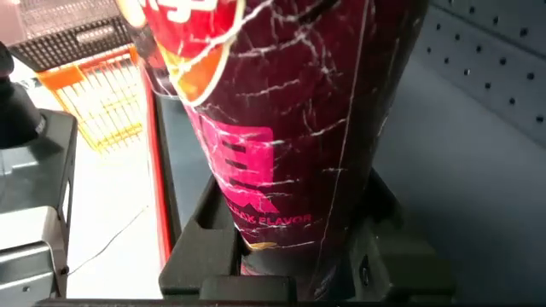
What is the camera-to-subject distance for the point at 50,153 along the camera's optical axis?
1.345 feet

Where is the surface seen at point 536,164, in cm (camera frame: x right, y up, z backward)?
(21.0, -0.9, -21.8)

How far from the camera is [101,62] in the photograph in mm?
624

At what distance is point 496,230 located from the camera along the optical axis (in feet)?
0.617

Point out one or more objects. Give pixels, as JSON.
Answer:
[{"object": "orange cart", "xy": [95, 94]}]

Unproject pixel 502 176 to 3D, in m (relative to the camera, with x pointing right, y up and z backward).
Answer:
(0.180, -0.018, -0.214)

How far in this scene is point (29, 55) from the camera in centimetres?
55.1

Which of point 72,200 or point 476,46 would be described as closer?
point 476,46

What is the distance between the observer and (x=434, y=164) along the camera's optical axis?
0.744 ft

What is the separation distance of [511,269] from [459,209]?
0.044 metres

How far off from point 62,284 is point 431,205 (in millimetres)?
404

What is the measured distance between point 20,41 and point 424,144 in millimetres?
713

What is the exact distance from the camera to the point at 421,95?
11.09 inches

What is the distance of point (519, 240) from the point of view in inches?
7.20

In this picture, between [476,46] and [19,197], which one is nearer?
[476,46]

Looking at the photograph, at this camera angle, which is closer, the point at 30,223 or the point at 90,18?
the point at 30,223

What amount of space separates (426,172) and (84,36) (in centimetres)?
67.9

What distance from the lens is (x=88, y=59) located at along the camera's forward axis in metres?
0.607
